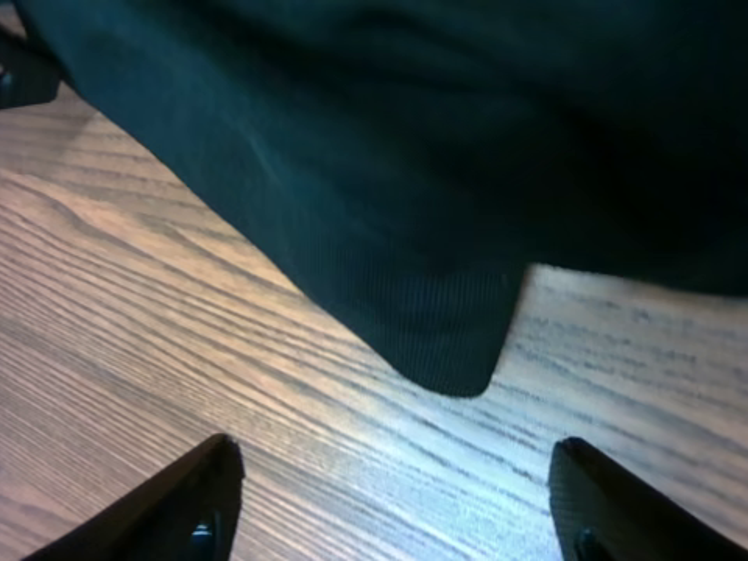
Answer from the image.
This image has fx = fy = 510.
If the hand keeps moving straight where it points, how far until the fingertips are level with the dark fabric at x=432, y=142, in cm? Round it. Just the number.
6

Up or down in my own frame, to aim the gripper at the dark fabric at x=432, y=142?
up

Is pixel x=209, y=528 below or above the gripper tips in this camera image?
below

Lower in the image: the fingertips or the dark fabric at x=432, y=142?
the fingertips

